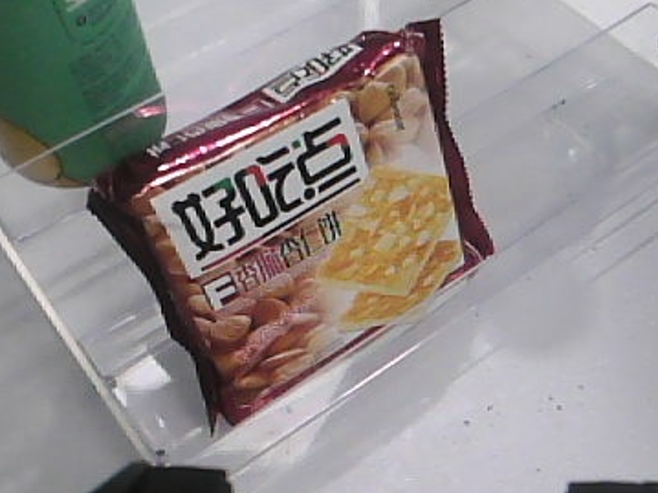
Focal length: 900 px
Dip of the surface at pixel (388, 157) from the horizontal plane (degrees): 71
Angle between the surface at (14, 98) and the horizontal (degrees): 87
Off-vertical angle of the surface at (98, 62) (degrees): 2
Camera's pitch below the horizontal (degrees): 52
